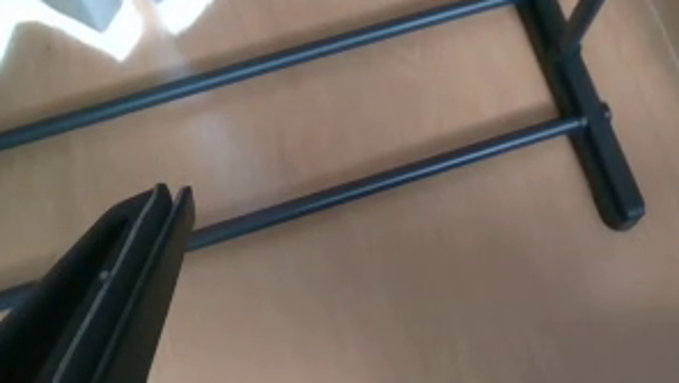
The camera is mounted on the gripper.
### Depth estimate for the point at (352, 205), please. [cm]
roughly 79 cm

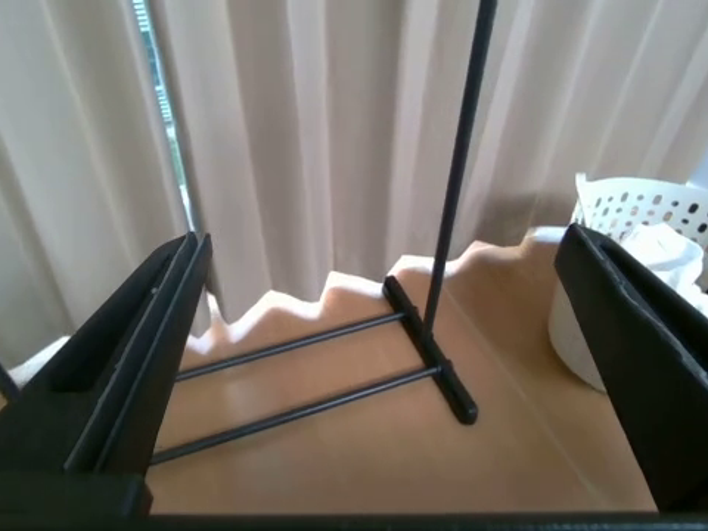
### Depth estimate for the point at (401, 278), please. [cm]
roughly 125 cm

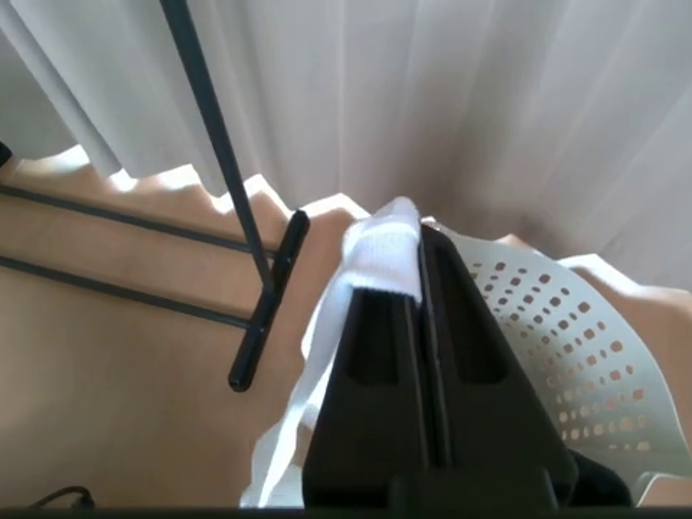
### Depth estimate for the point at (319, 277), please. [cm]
roughly 101 cm

